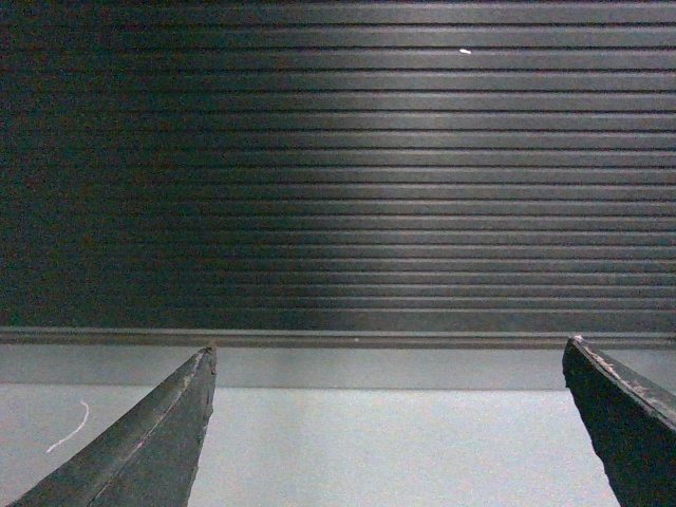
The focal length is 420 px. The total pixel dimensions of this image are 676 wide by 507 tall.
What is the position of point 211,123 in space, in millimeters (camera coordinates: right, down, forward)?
(-164, -168, 513)

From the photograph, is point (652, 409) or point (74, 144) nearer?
point (652, 409)

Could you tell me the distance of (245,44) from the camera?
474 mm

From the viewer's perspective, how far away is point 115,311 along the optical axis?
25.48 inches

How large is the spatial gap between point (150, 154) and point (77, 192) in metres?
0.118

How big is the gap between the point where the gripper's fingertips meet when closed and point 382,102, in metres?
0.454

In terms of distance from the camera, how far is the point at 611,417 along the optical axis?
0.081 m

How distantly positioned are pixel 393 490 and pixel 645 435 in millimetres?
651

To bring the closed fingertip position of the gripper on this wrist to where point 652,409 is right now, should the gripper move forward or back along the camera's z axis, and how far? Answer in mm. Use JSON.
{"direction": "back", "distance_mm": 27}

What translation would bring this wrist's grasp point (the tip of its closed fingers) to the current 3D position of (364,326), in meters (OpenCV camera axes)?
(0.019, 0.079, 0.566)

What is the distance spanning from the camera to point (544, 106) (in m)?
0.500

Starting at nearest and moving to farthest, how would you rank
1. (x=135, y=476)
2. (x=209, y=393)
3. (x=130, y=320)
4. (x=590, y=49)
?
(x=135, y=476), (x=209, y=393), (x=590, y=49), (x=130, y=320)

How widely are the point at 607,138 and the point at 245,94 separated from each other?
0.440 metres

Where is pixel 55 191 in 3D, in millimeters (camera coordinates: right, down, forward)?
(-383, -92, 553)

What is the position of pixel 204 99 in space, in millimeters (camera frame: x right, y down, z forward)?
(-169, -192, 501)

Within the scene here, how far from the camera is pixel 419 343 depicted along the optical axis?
680mm

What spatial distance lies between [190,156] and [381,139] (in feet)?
0.788

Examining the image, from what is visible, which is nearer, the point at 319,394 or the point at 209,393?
the point at 209,393

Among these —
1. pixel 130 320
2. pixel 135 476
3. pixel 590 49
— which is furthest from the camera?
pixel 130 320

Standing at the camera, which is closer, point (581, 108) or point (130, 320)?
point (581, 108)

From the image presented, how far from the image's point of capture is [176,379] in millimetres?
85

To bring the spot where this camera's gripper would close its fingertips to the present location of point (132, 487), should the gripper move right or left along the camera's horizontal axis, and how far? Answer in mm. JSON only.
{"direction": "left", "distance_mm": 44}

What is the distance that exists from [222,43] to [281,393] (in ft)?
1.817

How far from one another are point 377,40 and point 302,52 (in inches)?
3.35

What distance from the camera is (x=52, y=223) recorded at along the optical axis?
576 millimetres

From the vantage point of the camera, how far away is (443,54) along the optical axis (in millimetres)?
475

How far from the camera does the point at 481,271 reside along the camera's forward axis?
608 mm
